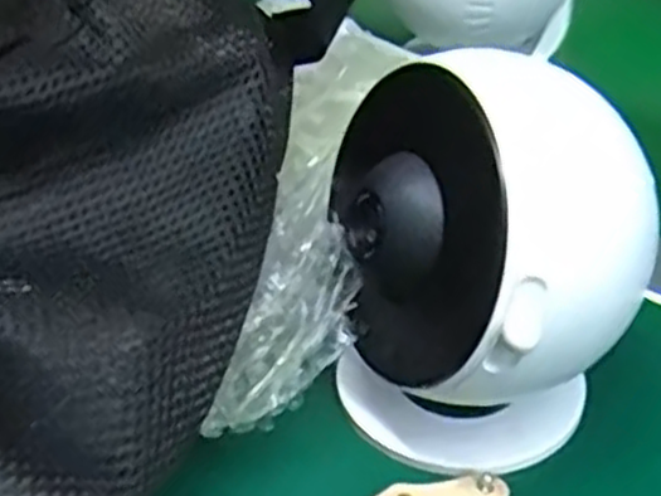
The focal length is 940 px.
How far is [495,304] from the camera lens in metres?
0.251

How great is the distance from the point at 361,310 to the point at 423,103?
68 millimetres

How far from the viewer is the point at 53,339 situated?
26.7cm

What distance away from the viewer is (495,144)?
249 millimetres

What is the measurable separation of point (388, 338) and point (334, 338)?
1.9cm

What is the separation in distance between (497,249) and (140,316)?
10.9 centimetres

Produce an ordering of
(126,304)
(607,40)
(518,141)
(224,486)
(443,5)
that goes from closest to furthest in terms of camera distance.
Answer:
1. (518,141)
2. (126,304)
3. (224,486)
4. (443,5)
5. (607,40)

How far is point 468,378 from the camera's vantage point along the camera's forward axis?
266mm

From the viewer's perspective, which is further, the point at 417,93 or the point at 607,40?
the point at 607,40

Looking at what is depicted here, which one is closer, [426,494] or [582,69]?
[426,494]

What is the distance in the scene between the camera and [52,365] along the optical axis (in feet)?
0.862

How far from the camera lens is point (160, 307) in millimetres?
288

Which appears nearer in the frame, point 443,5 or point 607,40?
point 443,5

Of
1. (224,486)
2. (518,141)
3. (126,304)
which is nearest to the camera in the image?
(518,141)

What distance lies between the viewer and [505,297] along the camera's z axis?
0.249 meters

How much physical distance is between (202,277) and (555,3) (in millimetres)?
329

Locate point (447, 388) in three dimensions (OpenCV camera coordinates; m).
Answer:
(0.034, 0.040, 0.273)

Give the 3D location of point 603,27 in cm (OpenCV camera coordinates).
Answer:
(25.7, -20.8, 89.8)

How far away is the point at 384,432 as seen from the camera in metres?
0.315

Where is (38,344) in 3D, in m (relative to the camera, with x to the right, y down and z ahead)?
(-0.083, 0.027, 0.263)

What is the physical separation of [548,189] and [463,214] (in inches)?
0.93

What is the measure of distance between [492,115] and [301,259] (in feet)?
0.314

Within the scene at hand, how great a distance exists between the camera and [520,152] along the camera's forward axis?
25.3 centimetres
